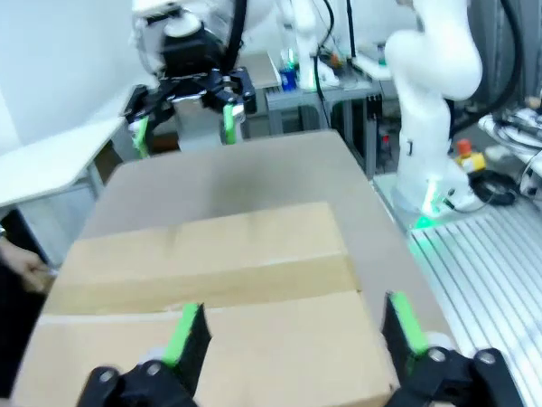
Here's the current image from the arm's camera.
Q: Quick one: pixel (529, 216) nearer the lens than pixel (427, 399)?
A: no
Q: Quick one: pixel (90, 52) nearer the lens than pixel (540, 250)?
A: no
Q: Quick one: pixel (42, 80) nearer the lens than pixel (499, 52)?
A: yes
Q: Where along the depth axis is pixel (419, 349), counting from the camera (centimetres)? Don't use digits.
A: nine centimetres
